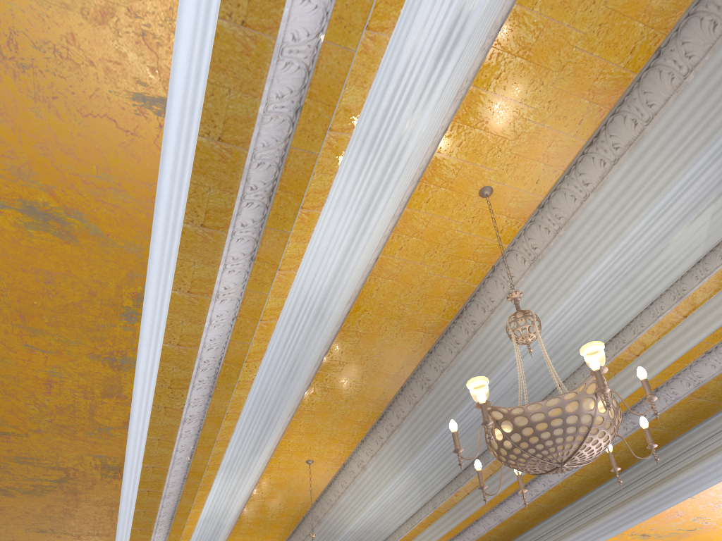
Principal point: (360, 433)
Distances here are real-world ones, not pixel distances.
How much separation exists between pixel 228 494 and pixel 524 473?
10.5ft

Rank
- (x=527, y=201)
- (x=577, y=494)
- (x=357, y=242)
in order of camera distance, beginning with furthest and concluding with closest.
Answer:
(x=577, y=494)
(x=527, y=201)
(x=357, y=242)

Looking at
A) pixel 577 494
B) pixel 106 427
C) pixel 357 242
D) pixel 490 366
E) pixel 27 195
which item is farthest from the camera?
pixel 577 494

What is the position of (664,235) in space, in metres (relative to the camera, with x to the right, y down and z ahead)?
(1.93, -1.26, 3.85)

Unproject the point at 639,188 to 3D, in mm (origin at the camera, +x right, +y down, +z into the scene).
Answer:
(1690, -1486, 3670)

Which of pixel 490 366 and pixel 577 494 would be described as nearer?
pixel 490 366

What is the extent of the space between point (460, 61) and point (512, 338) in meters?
1.39

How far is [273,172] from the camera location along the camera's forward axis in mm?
2585

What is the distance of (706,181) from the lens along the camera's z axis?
352cm

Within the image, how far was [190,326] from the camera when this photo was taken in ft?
10.7

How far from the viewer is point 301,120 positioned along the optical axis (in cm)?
241

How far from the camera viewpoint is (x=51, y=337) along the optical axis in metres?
2.44

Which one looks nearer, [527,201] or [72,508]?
[72,508]

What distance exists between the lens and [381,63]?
246 centimetres

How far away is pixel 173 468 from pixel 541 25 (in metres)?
3.75

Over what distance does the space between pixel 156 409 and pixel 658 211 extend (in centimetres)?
339

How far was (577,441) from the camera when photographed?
2896 mm

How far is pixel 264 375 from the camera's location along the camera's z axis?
15.7ft

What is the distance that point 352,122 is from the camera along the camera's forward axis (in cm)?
267

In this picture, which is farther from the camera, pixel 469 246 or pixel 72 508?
pixel 469 246

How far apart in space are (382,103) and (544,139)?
1339 mm

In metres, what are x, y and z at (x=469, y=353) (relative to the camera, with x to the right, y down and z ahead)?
(0.93, -0.68, 5.17)

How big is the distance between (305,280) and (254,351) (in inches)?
22.5
